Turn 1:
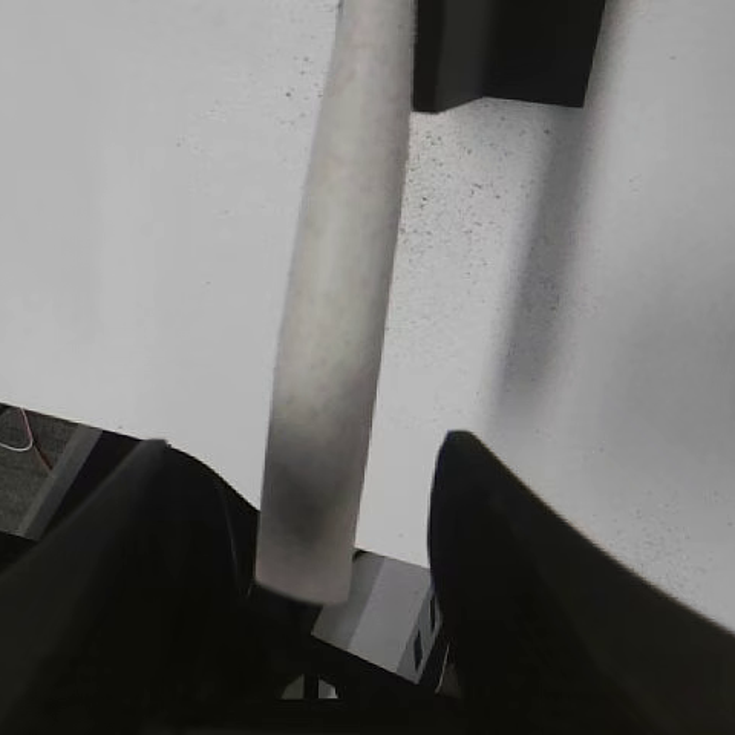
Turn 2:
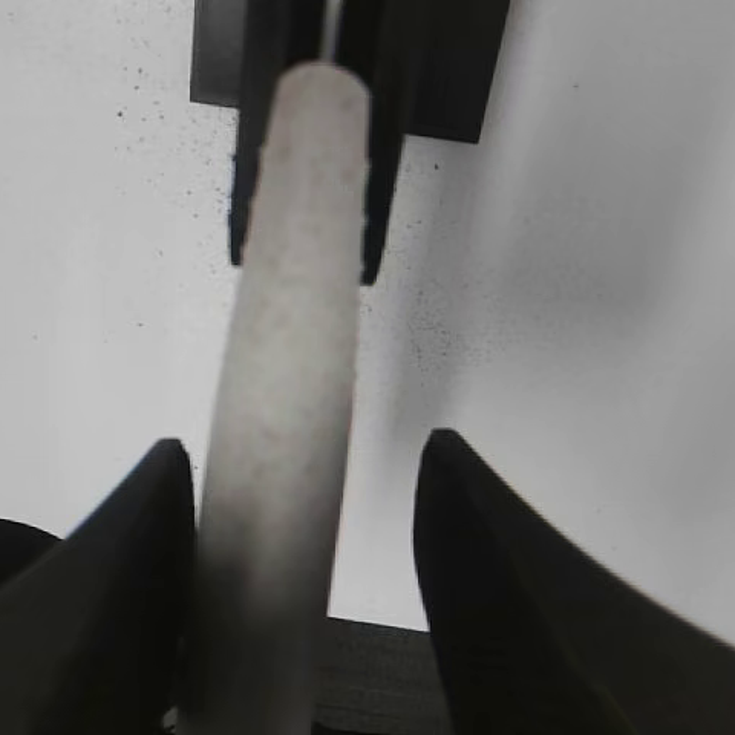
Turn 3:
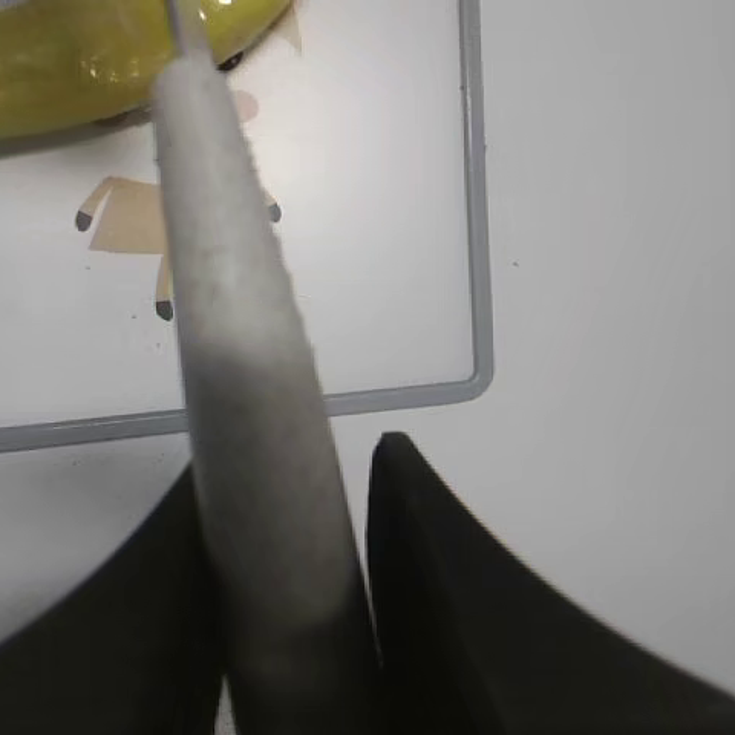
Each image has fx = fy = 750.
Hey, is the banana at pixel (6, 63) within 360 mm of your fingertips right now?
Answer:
Yes.
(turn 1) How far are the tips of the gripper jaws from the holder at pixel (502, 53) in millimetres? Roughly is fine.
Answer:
About 173 mm straight-line.
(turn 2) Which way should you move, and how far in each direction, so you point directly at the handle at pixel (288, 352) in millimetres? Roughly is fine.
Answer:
Translate 2 mm to the left and 41 mm up.
